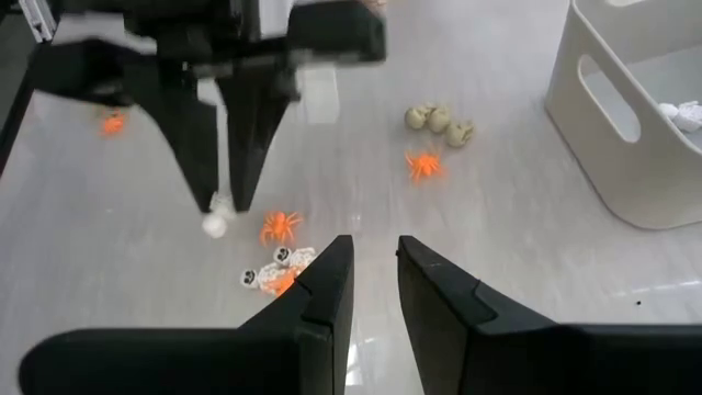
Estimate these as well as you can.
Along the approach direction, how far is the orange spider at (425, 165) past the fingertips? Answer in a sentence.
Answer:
Depth-wise, along the approach, the orange spider at (425, 165) lies in front of the fingers by 15.1cm.
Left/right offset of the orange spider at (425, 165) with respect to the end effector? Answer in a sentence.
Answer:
The left/right gap between the gripper fingers and the orange spider at (425, 165) measures 4.3cm right.
